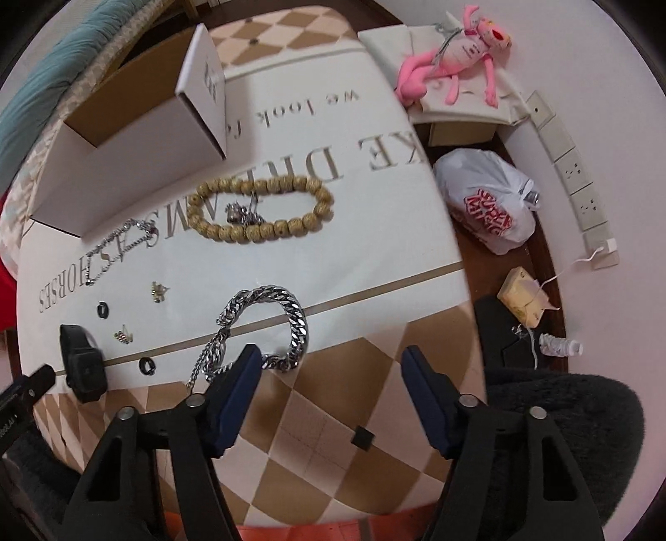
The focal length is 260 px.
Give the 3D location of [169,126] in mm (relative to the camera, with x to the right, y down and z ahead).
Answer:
(-94, -91, 107)

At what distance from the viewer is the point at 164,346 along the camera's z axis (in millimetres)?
143

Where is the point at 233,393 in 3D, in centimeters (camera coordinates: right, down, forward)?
(-3.5, 4.0, 8.2)

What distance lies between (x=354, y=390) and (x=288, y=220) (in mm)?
106

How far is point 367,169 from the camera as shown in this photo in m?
0.155

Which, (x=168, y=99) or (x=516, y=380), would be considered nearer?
(x=168, y=99)

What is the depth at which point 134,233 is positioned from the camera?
0.509 feet

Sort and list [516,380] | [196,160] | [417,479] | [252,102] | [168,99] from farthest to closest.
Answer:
1. [516,380]
2. [252,102]
3. [196,160]
4. [417,479]
5. [168,99]

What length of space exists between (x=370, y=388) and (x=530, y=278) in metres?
0.591

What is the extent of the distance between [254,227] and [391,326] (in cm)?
9.8

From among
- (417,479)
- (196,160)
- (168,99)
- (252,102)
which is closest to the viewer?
(168,99)

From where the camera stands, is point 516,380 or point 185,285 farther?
point 516,380

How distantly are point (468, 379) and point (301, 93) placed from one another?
0.244m

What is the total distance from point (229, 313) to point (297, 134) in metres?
0.131

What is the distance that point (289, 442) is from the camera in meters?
0.133

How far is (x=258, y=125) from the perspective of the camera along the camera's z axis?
6.42 inches

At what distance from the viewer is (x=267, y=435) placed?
134 millimetres

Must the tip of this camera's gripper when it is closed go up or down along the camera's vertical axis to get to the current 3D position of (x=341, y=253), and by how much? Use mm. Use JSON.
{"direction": "up", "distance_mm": 53}

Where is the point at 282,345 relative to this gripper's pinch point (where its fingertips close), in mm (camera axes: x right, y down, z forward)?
(-29, -1, 12)

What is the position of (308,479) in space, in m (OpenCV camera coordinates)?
(-0.014, 0.126, 0.129)

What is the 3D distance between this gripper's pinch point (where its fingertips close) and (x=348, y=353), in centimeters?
1.4

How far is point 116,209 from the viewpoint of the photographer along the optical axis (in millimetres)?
155

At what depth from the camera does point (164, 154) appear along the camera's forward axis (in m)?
0.127

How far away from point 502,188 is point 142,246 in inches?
24.32

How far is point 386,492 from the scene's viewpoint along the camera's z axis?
126 mm

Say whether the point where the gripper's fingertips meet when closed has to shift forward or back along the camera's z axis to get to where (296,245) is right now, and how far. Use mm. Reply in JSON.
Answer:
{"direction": "forward", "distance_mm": 20}
